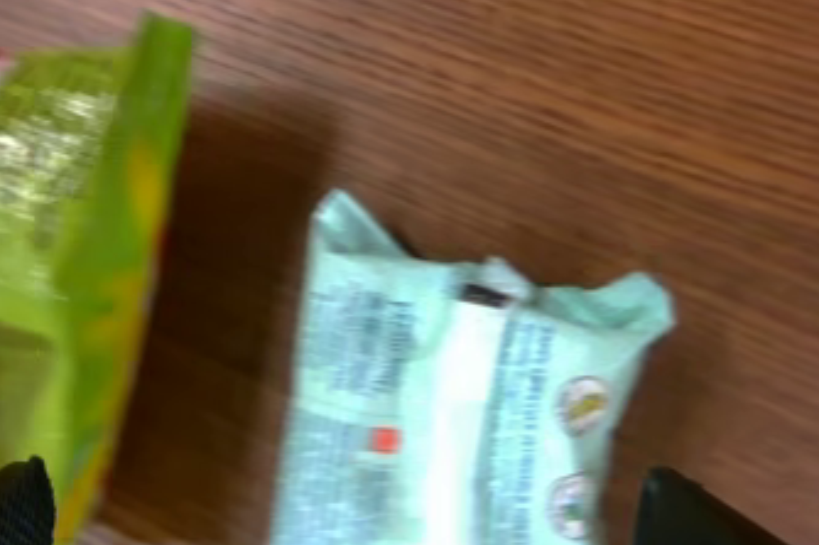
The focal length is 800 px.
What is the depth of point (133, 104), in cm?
16.7
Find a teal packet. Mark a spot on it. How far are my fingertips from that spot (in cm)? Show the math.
Where the fingertips would meet: pixel (338, 503), depth ≈ 9.5 cm
Teal packet: pixel (464, 369), depth ≈ 15.7 cm
Forward = object depth − fingertip depth = 15.7 − 9.5 = 6.2 cm
Right of the fingertips ≈ 2.5 cm
Down from the fingertips ≈ -0.4 cm
Total distance = √(forward² + right² + down²) = √(6.2² + 2.5² + (-0.4)²) = 6.7 cm
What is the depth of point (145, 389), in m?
0.21
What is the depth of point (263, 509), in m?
0.20
